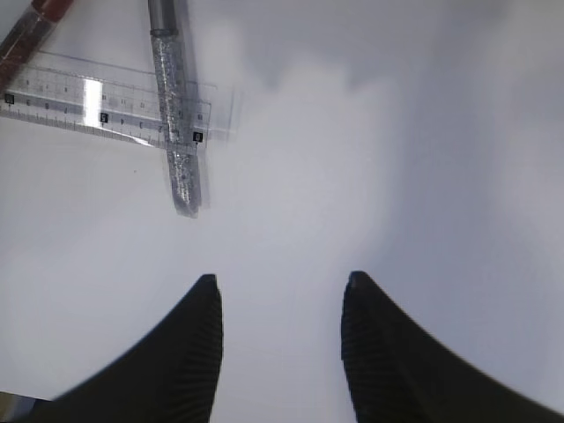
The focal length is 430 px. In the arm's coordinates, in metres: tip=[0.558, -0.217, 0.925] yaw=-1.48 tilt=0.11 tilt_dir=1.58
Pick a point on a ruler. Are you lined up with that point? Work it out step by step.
Ruler: pixel (67, 92)
Spot straight below the gripper: (300, 146)
Gap right in the picture ≈ -0.125 m
Gap up in the picture ≈ 0.026 m
Picture right, in the arm's axes = (cos(yaw), sin(yaw)) = (cos(-1.48), sin(-1.48)) = (0.091, -0.996)
Picture up, in the arm's axes = (-sin(yaw), cos(yaw)) = (0.996, 0.091)
Move = gap right × picture right + gap up × picture up = -0.125 × (0.091, -0.996) + 0.026 × (0.996, 0.091) = (0.015, 0.127) m
New position = tip + move = (0.558, -0.217) + (0.015, 0.127) = (0.573, -0.090) m
Distance to move = √(0.015² + 0.127²) = 0.128 m
Lined up (within 0.02 m)? 0.128 ≥ 0.02, so no
